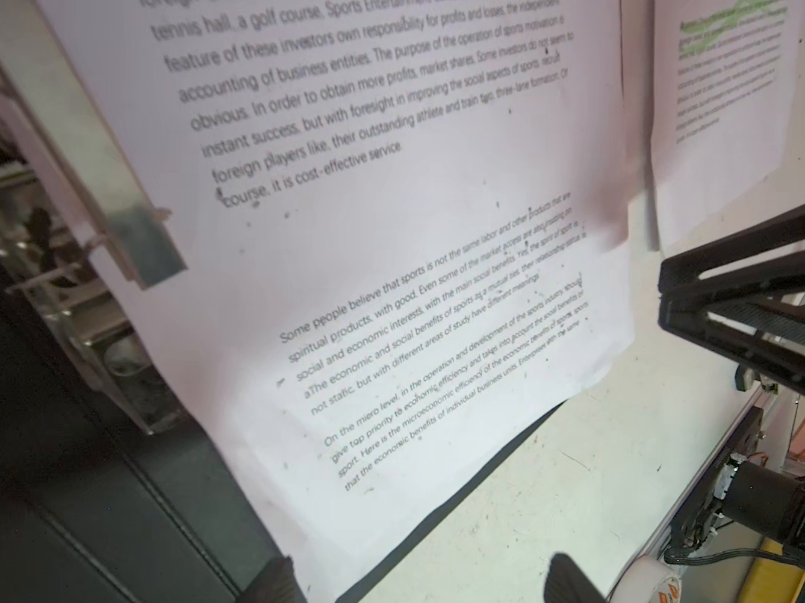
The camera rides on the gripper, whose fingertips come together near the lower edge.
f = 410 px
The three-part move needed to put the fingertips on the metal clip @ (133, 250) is 5.2 centimeters to the left, 7.0 centimeters up and 1.5 centimeters forward.
